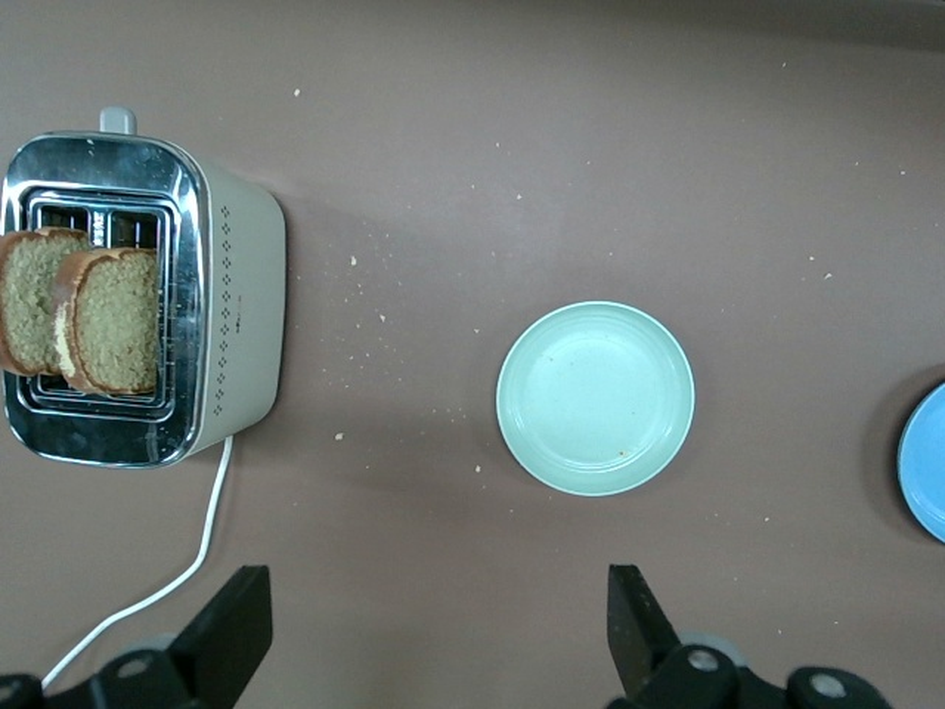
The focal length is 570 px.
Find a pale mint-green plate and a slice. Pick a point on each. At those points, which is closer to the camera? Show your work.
Pale mint-green plate: at (595, 398), depth ≈ 58.9 cm
Slice: at (107, 287), depth ≈ 39.4 cm
Depths: 39.4 < 58.9
Closer: slice
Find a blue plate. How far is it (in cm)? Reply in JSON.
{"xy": [923, 439], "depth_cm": 57.8}
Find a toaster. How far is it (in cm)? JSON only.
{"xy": [112, 183], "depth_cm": 40.8}
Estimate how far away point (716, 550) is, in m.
0.61
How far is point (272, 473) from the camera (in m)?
0.61
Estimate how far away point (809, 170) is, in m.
0.57
